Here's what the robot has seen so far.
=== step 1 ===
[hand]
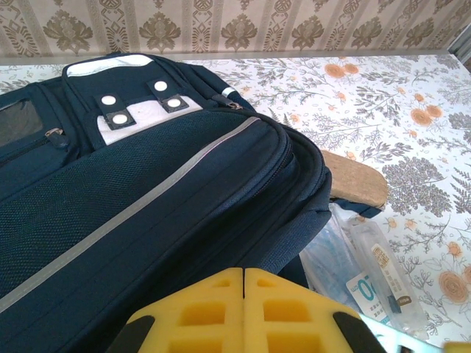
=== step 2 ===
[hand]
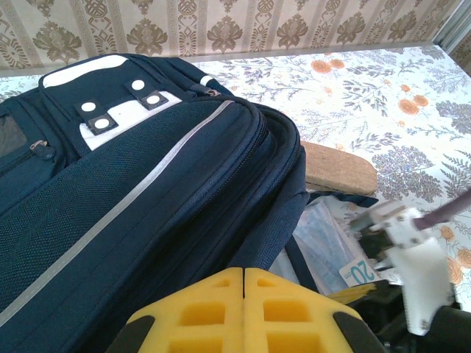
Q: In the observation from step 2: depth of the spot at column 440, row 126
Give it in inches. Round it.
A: 20
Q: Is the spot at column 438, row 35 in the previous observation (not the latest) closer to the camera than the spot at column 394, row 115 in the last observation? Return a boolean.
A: false
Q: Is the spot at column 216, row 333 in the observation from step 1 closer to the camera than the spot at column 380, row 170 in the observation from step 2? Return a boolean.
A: true
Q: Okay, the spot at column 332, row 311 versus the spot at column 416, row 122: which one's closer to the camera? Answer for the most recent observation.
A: spot at column 332, row 311
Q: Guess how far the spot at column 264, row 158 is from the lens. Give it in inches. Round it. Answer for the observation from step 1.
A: 8
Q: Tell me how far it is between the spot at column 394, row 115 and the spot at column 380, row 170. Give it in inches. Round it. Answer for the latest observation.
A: 6
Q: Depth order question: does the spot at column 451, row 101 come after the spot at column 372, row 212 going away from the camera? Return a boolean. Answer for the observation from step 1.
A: true
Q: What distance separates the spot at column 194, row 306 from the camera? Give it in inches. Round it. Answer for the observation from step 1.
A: 3
